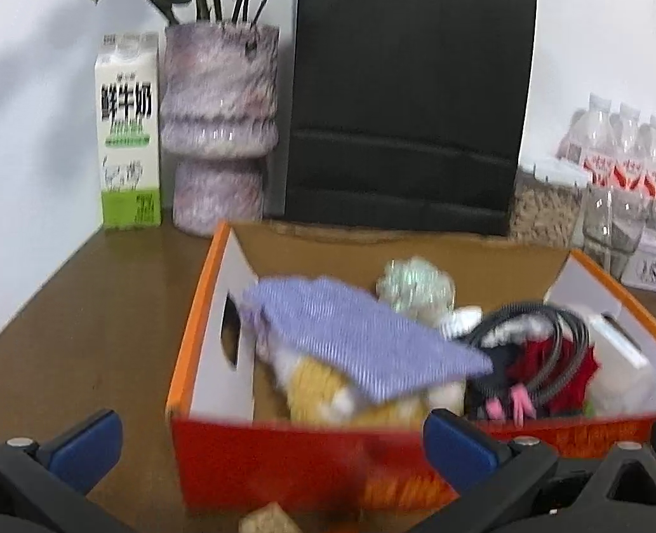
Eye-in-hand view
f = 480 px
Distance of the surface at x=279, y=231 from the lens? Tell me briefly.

That's 393 mm.

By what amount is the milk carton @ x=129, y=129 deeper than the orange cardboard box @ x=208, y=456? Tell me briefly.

Around 304 mm deeper.

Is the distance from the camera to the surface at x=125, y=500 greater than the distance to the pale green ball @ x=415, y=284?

No.

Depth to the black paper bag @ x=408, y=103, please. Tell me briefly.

Depth: 484 mm.

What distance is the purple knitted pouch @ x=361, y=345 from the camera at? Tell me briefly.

Maybe 255 mm.

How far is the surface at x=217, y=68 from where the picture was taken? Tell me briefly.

About 446 mm.

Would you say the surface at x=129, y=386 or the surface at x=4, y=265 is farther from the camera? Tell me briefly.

Farther: the surface at x=4, y=265

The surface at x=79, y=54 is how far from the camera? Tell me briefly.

Somewhere near 540 mm.

